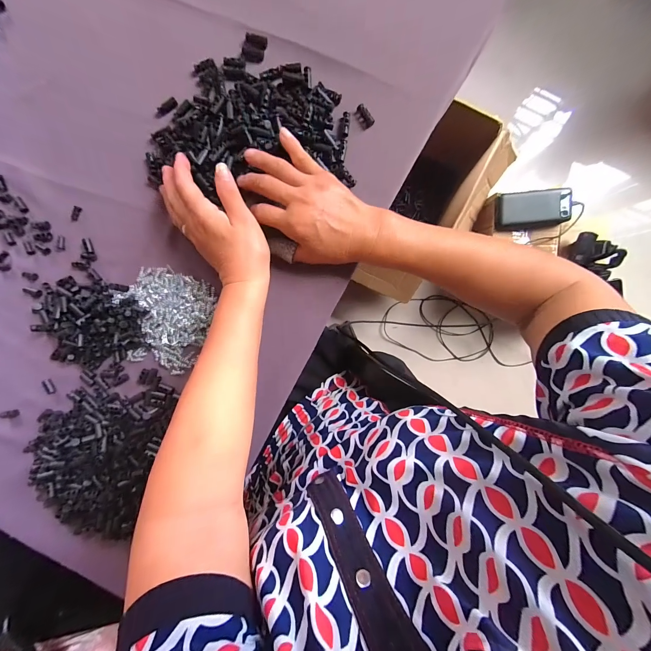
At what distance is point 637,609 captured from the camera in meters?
0.12

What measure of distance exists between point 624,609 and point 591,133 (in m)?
1.80

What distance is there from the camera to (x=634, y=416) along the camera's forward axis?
166mm

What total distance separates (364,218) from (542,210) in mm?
577

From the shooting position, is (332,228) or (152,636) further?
(332,228)

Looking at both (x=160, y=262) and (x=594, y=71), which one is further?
(x=594, y=71)

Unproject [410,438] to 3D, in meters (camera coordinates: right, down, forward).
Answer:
(0.074, 0.099, 0.242)

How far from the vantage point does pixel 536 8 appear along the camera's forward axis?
4.527 feet

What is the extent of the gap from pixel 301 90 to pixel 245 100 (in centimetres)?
6.5

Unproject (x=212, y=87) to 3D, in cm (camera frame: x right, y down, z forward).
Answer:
(-13.4, -28.2, 32.8)

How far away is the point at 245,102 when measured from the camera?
1.036 feet

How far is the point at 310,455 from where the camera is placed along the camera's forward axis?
0.33m

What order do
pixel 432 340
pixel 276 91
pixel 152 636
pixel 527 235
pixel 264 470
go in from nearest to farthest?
pixel 152 636 → pixel 276 91 → pixel 264 470 → pixel 527 235 → pixel 432 340

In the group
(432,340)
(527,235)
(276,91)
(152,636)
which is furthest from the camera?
(432,340)

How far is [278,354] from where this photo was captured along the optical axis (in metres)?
0.34

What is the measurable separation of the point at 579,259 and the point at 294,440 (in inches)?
28.80

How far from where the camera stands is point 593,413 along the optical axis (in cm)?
18.3

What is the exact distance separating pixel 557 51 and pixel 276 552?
88.13 inches

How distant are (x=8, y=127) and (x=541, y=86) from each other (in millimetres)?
2126

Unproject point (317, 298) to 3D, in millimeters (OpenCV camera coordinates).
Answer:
(-10, -34, 343)

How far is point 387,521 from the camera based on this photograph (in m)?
0.22

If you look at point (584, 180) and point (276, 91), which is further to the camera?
point (584, 180)

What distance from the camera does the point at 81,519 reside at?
14.10 inches
